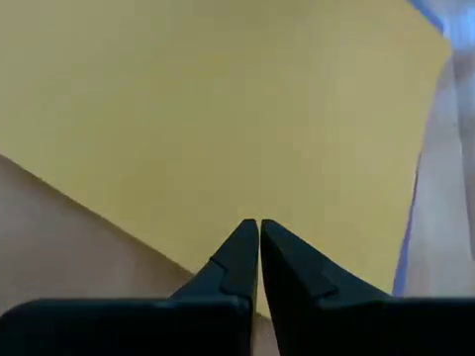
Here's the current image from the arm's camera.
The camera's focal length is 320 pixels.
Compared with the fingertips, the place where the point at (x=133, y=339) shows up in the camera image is lower.
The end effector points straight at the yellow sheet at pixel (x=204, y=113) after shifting 2.3 centimeters left and 3.4 centimeters up.
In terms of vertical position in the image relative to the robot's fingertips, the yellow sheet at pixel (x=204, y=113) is further up.
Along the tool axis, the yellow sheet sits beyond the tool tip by 5.7 centimeters.
